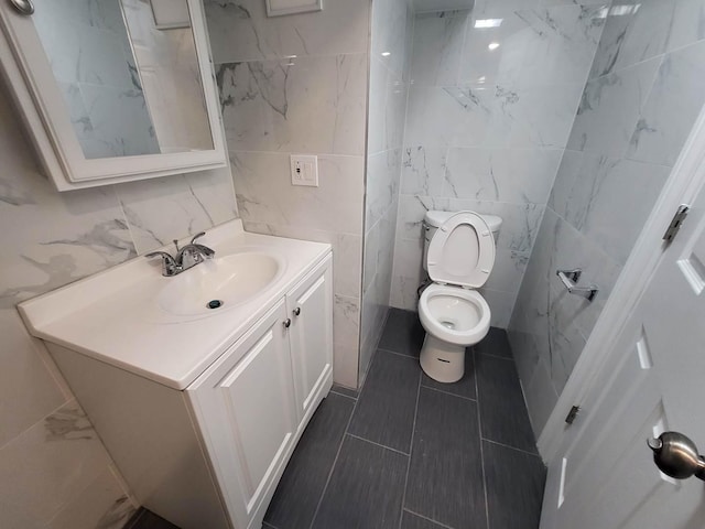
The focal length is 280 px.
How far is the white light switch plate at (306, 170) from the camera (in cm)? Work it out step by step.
Edges: (303, 154), (303, 186)
Actual span ≈ 12.9 cm
Span in pixels = 186 - 154 = 32 px
Distance from the camera = focal length * actual span / span in pixels = 280 * 12.9 / 32 = 112.9 cm
